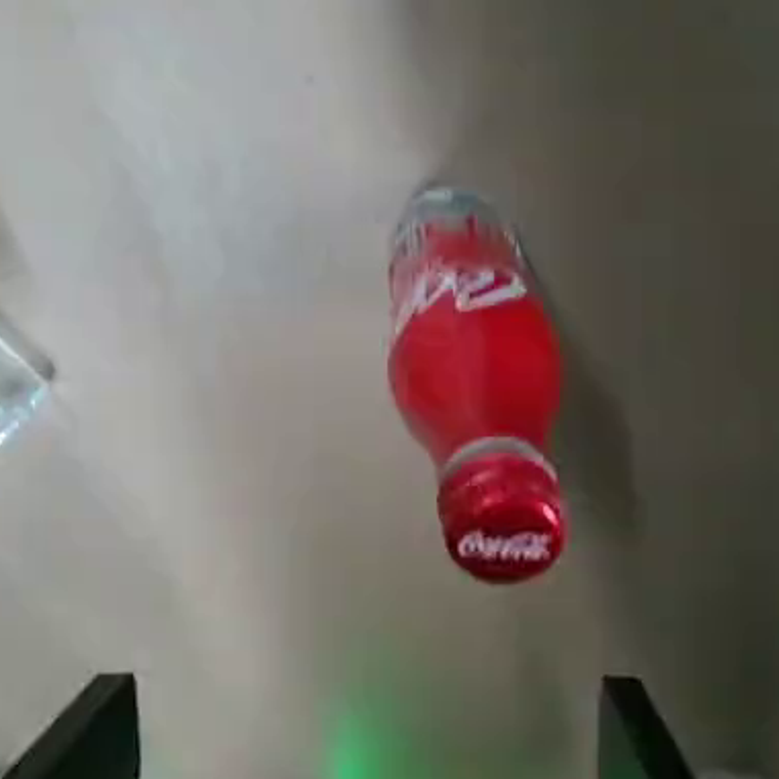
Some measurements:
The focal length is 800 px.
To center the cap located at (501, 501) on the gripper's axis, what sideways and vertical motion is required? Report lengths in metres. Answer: It's 0.03 m to the right and 0.03 m up in the gripper's frame.
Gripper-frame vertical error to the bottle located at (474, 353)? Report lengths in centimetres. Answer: Move 6 cm up.
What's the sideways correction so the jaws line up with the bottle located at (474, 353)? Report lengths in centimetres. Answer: About 2 cm to the right.
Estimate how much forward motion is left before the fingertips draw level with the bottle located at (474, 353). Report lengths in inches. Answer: Around 3 in to go.
